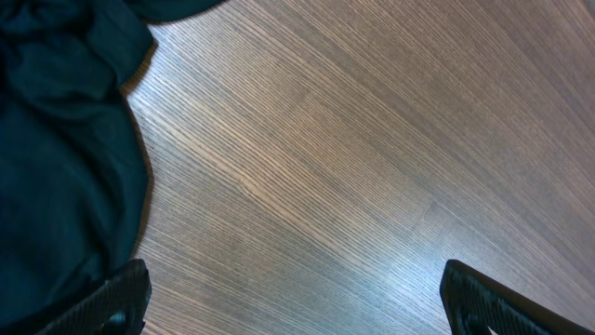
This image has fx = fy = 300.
Operator: what is distance of pixel 315,235 to the camera
Robot: Estimated at 10.4 inches.
Operator: For this photo, is pixel 79,39 or pixel 365,249 closer to the camera?
Robot: Pixel 79,39 is closer.
Operator: Depth to pixel 424,310, please.
Robot: About 11.9 inches from the camera.
Operator: Give an estimate of the distance between pixel 365,249 and pixel 509,129.
Robot: I'd say 8.0 inches.
Operator: Which is farther from the spot the photo was taken from, pixel 362,148 or pixel 116,313?
Robot: It's pixel 362,148.
